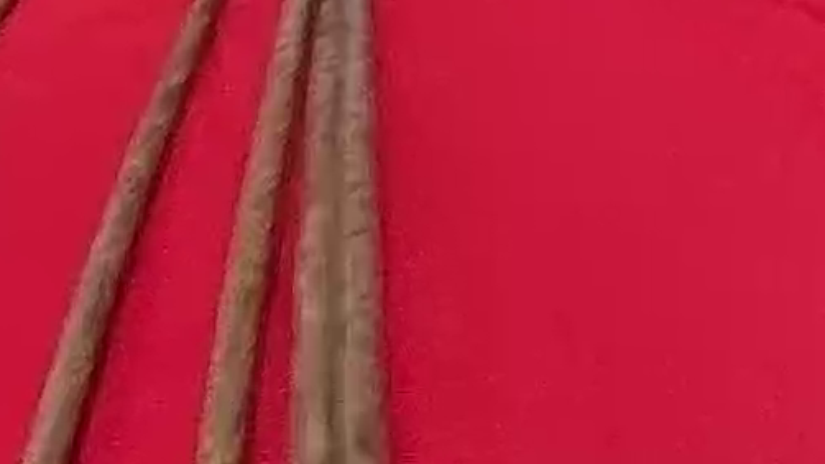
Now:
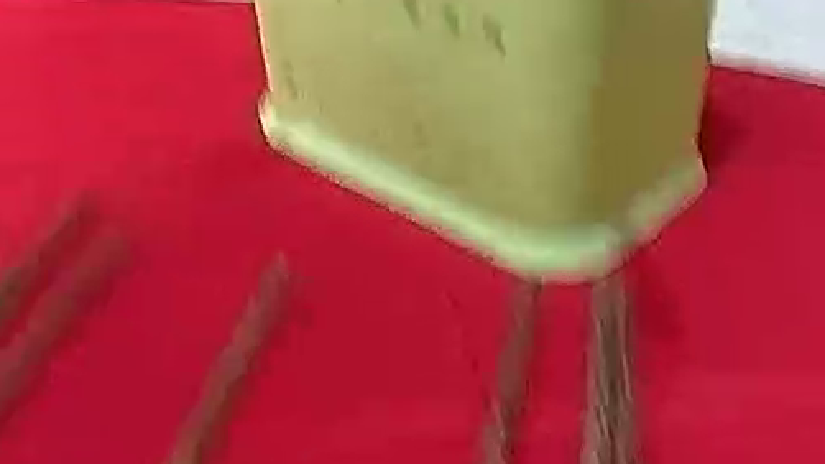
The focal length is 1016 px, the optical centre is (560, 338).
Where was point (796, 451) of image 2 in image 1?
out of view
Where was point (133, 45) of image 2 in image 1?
out of view
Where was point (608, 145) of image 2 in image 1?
out of view
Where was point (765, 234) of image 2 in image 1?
out of view
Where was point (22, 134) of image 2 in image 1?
out of view
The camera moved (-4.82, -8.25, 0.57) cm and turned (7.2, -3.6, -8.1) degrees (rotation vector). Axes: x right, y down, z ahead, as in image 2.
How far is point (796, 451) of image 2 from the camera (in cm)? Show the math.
In image 1: out of view, so can't triangulate
Depth by eye ≈ 23.9 cm
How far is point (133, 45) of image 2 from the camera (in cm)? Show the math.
In image 1: out of view, so can't triangulate
Depth by eye ≈ 37.5 cm
